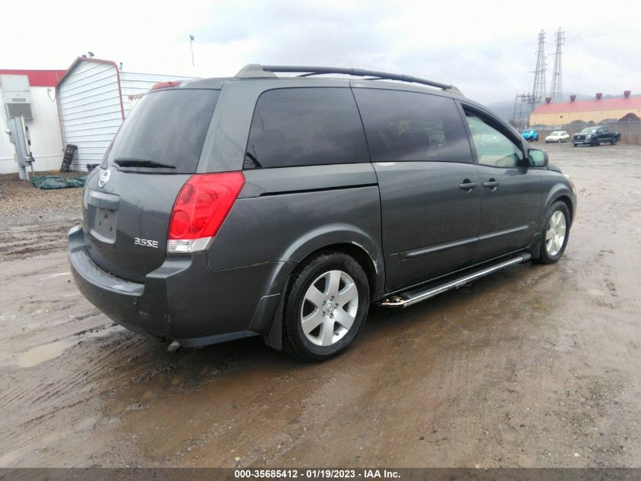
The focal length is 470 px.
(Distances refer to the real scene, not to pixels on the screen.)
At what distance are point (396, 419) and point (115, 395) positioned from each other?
66.4 inches

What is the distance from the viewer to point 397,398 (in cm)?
279

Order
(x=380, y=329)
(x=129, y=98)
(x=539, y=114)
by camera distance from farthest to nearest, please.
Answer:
(x=539, y=114), (x=129, y=98), (x=380, y=329)

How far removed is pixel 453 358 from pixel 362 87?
203 cm

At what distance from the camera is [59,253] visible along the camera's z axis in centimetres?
634

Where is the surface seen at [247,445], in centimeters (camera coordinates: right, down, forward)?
(-37, 104, 240)

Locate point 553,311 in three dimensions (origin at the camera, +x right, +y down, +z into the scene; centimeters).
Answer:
(199, 60, 403)

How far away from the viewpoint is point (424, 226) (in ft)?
11.8

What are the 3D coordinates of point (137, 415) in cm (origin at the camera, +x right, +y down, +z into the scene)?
(-103, 99, 266)

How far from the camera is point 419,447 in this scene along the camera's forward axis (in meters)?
2.36

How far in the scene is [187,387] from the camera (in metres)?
2.94

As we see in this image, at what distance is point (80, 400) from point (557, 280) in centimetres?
439

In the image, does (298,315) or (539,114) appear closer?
(298,315)

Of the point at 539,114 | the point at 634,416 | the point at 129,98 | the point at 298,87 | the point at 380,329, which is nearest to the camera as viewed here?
the point at 634,416

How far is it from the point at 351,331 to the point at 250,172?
1331 millimetres

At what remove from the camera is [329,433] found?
2.48 metres

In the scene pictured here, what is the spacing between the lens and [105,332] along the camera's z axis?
3.71 m

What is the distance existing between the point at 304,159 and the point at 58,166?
68.8 feet

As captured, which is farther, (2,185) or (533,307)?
(2,185)

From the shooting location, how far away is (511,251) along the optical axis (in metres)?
4.65

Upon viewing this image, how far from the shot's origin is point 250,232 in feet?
8.68

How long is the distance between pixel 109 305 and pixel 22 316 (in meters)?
1.84
